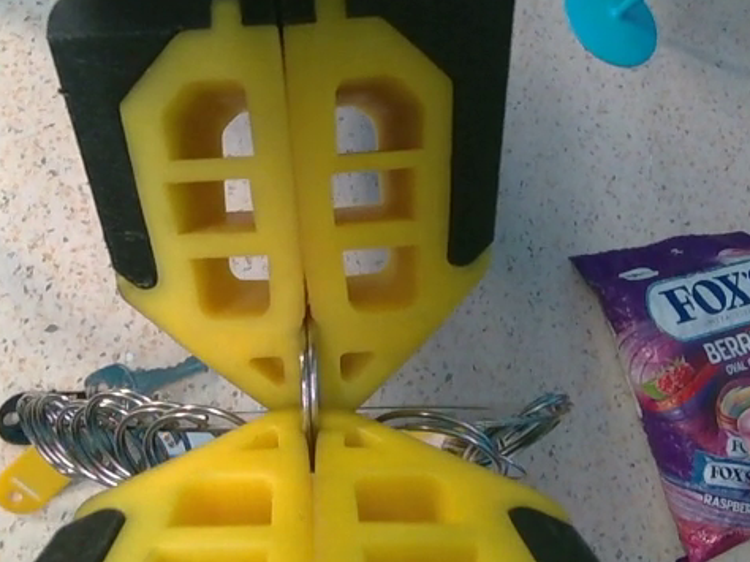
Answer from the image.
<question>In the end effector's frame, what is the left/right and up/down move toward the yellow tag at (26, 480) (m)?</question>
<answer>Left: 0.114 m and down: 0.134 m</answer>
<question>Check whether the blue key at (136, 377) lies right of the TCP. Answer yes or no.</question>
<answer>No</answer>
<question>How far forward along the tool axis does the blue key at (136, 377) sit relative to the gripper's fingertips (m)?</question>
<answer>0.144 m</answer>
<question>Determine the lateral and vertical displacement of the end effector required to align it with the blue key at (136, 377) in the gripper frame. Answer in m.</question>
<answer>Left: 0.076 m and down: 0.115 m</answer>
